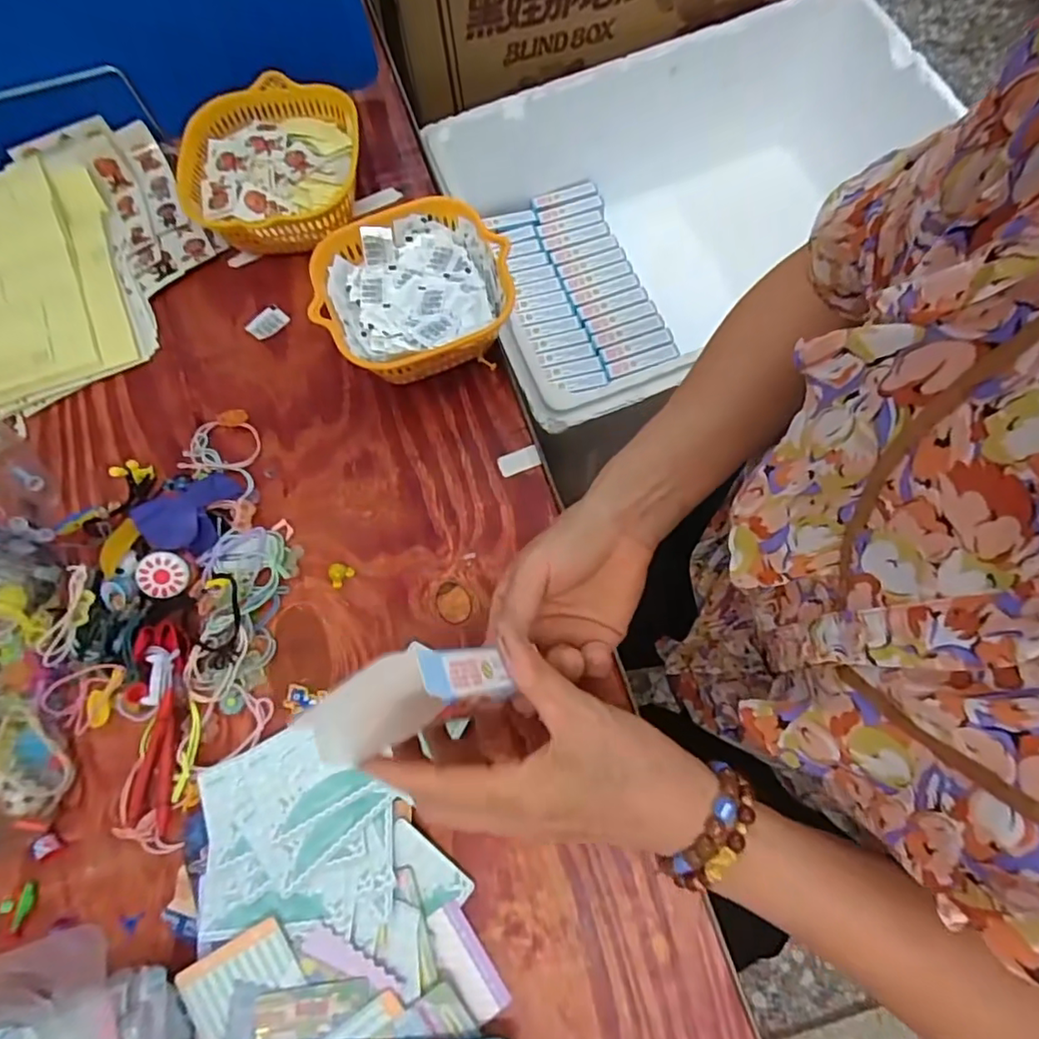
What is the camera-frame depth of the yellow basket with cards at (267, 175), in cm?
50.9
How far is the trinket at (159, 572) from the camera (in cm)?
41.0
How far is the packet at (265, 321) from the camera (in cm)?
50.5
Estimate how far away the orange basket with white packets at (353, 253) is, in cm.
46.5
